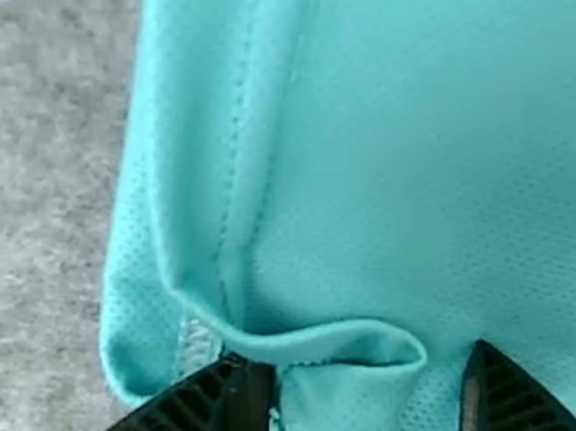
Tell me the distance between the spot at 266,197 and the spot at 114,269. Give it in inches. Return JSON.
=> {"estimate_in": 1.0}
Camera distance of the spot at 114,269? Give it in inches. Return JSON.
=> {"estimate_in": 4.3}
what depth is the spot at 419,59 at
Give it in inches. Return JSON.
=> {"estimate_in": 3.8}
Estimate the distance between the camera and the spot at 266,197. Give it in inches. Return JSON.
=> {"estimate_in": 4.1}
